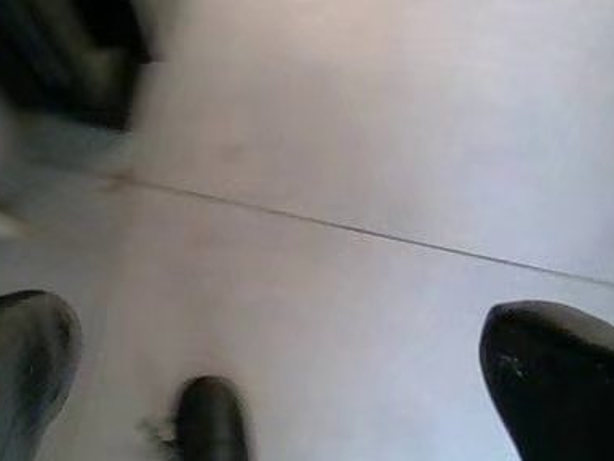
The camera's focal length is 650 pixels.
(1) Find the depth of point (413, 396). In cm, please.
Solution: 65.5 centimetres or so.
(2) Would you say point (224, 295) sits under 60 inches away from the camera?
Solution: yes
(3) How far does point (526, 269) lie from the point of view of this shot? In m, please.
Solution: Its depth is about 0.691 metres.
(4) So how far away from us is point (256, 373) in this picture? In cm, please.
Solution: Around 64.7 centimetres.
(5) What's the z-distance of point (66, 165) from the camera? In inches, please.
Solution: Approximately 26.6 inches.
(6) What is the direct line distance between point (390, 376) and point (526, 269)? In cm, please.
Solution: I get 18.0 centimetres.
